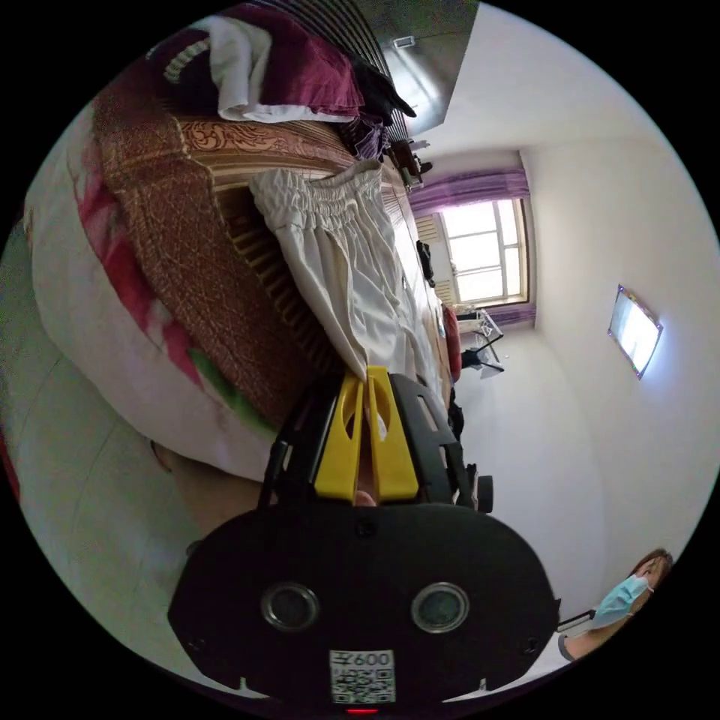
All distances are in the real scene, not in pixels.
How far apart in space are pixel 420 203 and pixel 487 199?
1.592m

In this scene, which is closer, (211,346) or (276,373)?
(211,346)

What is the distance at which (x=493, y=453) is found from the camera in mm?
3896

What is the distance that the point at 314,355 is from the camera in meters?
0.246

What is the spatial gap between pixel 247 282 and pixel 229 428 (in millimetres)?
133

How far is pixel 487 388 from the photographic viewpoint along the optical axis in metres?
4.938

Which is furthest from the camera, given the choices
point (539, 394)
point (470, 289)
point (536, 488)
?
point (470, 289)

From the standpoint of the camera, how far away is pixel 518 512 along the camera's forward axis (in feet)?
9.436

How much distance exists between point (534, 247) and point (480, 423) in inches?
197.77

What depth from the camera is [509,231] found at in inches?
168.69

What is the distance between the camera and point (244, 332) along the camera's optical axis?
0.157 meters

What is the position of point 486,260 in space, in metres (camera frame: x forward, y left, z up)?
(5.001, -3.449, 3.017)

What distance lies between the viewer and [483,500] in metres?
2.705

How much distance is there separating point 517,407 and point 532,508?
2398mm

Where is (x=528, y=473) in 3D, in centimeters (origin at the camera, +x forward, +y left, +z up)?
(328.6, -341.3, -222.2)

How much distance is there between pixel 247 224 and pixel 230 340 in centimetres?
11.8

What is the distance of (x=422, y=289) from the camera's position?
1304 millimetres

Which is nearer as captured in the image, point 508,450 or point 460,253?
point 508,450

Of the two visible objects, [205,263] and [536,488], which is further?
[536,488]

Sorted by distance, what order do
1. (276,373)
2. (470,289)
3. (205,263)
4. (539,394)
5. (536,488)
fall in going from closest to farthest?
(205,263)
(276,373)
(536,488)
(539,394)
(470,289)

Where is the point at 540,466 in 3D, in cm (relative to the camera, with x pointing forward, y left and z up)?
(324.5, -371.6, -211.1)

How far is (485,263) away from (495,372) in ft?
10.397

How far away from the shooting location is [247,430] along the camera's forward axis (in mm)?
179
